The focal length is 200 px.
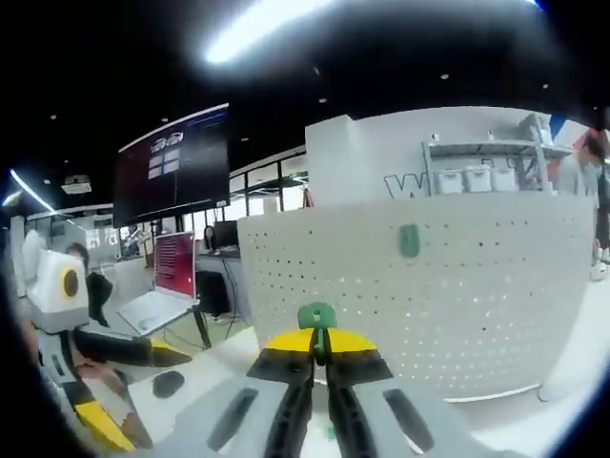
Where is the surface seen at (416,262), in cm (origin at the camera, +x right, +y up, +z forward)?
(13.5, -3.9, 25.0)

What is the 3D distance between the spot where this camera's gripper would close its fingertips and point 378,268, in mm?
169

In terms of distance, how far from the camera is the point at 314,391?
0.332 m

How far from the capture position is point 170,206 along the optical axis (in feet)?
1.748

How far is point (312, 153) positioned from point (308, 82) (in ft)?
3.808

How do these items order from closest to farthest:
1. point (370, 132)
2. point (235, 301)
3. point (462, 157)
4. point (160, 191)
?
point (160, 191) < point (462, 157) < point (235, 301) < point (370, 132)

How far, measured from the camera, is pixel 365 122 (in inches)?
103.49

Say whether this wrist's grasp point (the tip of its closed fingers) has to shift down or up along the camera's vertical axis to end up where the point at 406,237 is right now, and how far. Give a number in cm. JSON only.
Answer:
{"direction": "up", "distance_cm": 5.2}

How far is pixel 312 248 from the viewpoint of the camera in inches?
13.02

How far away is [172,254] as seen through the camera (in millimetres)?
639

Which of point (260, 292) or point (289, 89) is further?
point (289, 89)

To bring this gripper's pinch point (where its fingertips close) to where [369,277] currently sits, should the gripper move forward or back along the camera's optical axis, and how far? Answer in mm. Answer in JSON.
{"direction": "forward", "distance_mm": 159}

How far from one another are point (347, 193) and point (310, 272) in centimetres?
252.2

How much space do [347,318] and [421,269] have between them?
14.5 centimetres

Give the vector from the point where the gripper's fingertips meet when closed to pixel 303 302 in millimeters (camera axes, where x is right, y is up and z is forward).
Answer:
(-37, -70, 226)

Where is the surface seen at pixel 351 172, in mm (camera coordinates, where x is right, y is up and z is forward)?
(466, 861, 2680)

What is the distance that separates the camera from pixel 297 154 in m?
3.832

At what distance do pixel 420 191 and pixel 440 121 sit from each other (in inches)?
42.25

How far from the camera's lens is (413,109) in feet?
7.298

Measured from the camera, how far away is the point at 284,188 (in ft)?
13.683

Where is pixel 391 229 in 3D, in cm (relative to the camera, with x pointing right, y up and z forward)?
(10.1, 0.7, 26.4)

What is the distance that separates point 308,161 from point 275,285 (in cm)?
284.4

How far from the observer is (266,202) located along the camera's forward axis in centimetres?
444.8

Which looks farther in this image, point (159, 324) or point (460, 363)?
point (159, 324)

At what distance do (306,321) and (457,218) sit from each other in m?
0.223

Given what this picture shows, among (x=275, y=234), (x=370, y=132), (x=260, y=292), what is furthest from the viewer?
(x=370, y=132)

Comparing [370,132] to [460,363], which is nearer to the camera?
[460,363]
